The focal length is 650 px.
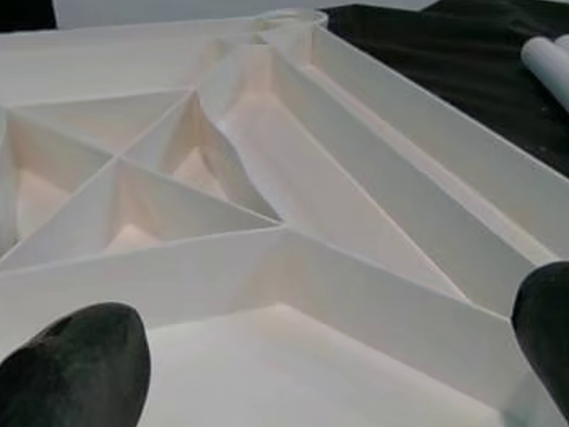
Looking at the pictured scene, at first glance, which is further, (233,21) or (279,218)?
(233,21)

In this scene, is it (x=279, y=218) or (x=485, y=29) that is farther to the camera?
(x=485, y=29)

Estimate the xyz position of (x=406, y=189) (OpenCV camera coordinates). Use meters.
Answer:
(0.052, -0.010, 0.276)

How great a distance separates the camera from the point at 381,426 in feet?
0.59

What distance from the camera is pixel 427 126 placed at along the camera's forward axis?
317 mm

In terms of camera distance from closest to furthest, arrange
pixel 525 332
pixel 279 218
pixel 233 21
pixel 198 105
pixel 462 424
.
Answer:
1. pixel 525 332
2. pixel 462 424
3. pixel 279 218
4. pixel 198 105
5. pixel 233 21

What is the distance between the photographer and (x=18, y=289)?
187mm

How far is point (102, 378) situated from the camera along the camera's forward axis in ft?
0.27

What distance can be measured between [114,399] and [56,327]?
0.041ft

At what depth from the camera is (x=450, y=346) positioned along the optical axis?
0.19 meters

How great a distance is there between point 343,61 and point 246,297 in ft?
0.73

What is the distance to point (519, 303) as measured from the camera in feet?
0.34

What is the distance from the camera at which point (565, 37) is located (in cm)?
46.7

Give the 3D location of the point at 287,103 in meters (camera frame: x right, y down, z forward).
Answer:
(0.002, -0.066, 0.394)

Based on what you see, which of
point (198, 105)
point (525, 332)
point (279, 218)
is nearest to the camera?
point (525, 332)

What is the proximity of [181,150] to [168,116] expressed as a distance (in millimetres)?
18

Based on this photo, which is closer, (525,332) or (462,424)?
(525,332)

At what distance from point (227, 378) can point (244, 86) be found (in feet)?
0.84

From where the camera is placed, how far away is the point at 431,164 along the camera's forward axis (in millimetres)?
306

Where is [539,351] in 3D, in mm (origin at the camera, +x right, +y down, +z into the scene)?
(39, 21, 96)

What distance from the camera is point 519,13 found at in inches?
22.07

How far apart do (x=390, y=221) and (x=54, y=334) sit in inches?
8.30

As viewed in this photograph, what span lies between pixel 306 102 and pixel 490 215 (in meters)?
0.15
